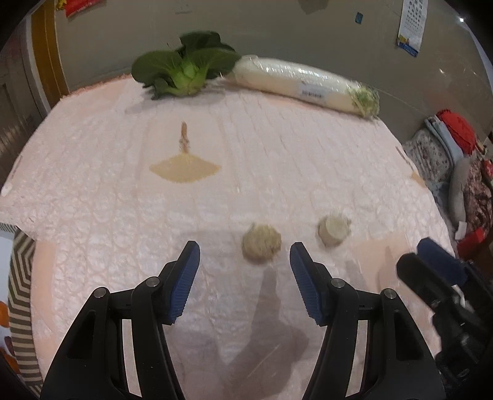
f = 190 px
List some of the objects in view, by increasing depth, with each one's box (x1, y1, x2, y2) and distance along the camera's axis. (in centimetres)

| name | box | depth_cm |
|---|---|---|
| beige ginger piece | [242, 223, 282, 263] | 14.0 |
| beige ginger piece | [318, 214, 351, 247] | 15.1 |
| beige ginger piece | [149, 122, 221, 183] | 19.1 |
| white daikon radish | [227, 56, 379, 117] | 26.5 |

